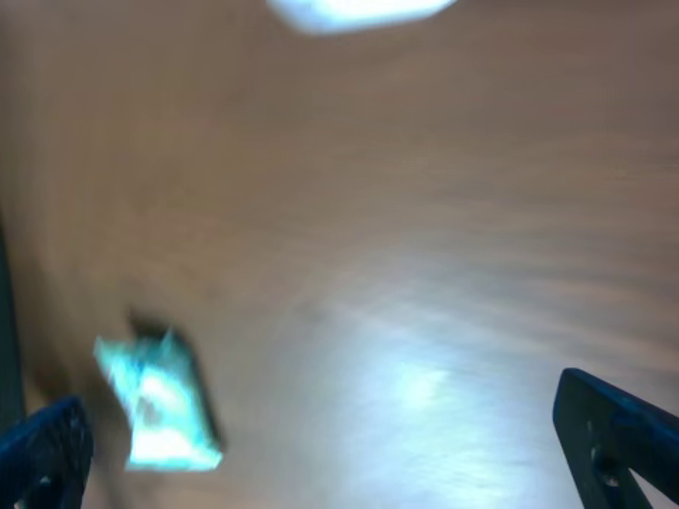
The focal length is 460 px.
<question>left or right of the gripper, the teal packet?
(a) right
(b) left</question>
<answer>b</answer>
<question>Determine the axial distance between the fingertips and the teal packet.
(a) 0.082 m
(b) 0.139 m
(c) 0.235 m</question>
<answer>c</answer>
